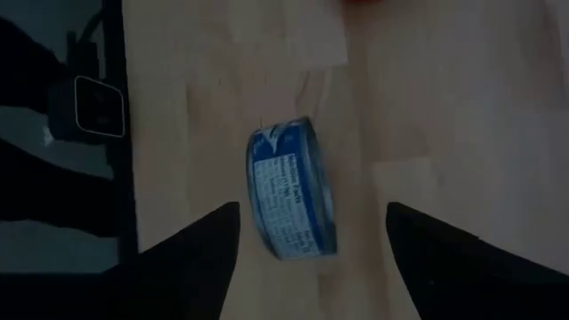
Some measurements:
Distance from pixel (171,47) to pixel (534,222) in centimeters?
30.9 centimetres.
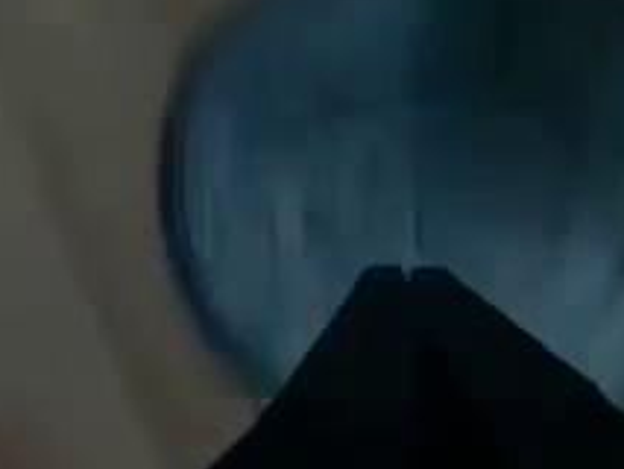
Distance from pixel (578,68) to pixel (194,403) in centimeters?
10.1 centimetres.
